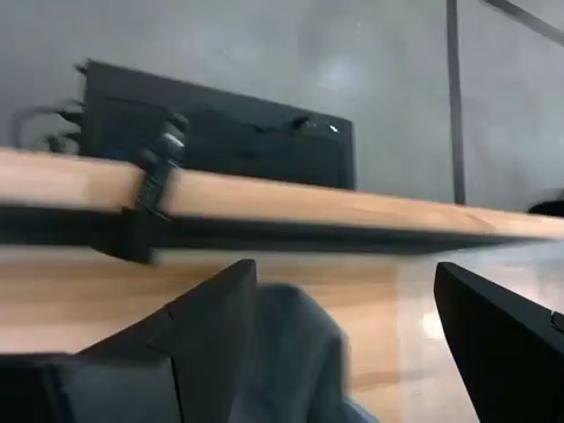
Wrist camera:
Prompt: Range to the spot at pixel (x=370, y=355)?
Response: The camera is 269 mm from the spot at pixel (x=370, y=355).

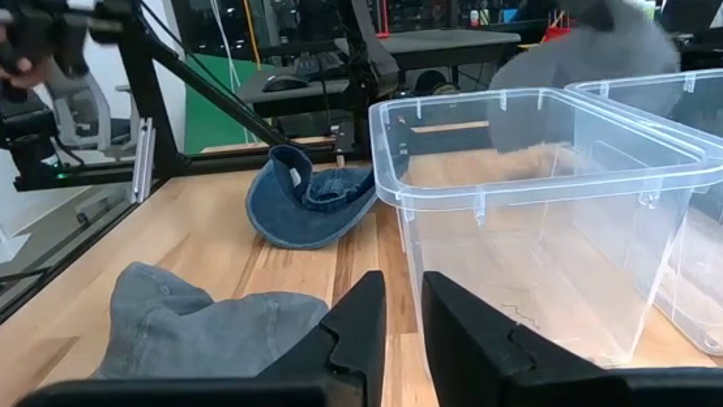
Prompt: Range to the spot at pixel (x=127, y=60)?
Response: The camera is 689 mm from the spot at pixel (x=127, y=60).

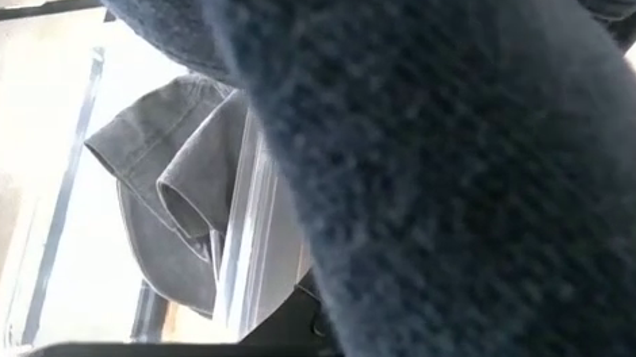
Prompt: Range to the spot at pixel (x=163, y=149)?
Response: The camera is 357 mm from the spot at pixel (x=163, y=149).

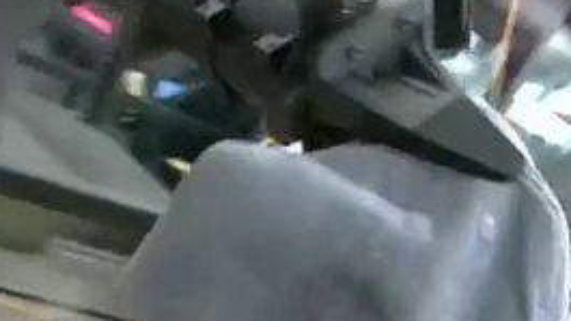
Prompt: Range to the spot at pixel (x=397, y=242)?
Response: The camera is 216 mm from the spot at pixel (x=397, y=242).

